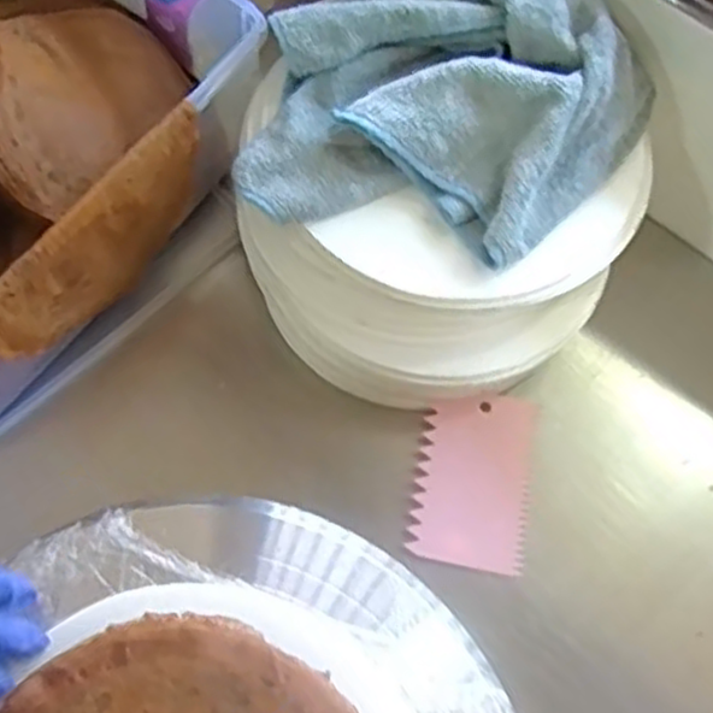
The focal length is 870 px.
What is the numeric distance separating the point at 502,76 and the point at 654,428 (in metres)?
0.252

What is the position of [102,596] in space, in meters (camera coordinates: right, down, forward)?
(-0.116, 0.110, 0.397)

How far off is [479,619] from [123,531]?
0.234 meters

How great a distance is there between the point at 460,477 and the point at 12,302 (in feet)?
0.952

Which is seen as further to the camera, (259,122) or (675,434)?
(675,434)

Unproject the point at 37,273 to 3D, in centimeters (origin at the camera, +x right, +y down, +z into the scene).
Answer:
(-17.3, -4.5, 46.1)

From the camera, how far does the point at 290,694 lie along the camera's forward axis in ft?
1.170

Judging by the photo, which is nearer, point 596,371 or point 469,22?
point 469,22

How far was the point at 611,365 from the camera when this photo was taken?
59.9 centimetres

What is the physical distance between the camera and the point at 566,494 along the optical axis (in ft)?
1.848

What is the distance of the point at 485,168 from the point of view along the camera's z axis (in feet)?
1.617

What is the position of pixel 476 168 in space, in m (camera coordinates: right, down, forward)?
(0.067, -0.106, 0.493)

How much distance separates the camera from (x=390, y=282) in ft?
1.595

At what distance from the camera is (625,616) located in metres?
0.538

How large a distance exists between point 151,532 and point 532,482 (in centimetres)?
25.7

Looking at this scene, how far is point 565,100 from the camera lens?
1.516 feet

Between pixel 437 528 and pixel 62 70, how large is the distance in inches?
15.08

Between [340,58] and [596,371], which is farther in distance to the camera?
[596,371]

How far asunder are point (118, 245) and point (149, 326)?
9.3 centimetres

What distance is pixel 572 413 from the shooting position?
1.910ft

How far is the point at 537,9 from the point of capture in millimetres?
481
